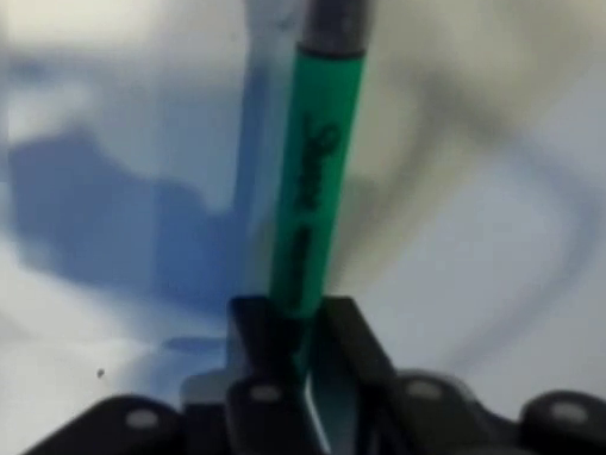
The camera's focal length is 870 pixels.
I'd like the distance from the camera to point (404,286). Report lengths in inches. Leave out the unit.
7.3
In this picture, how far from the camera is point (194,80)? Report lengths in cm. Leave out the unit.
14.5
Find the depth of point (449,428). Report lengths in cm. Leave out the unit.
12.3
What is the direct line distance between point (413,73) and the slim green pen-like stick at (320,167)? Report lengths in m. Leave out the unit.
0.024
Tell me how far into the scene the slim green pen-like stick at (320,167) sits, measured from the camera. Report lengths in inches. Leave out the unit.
5.7
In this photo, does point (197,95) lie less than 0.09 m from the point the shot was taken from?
nope
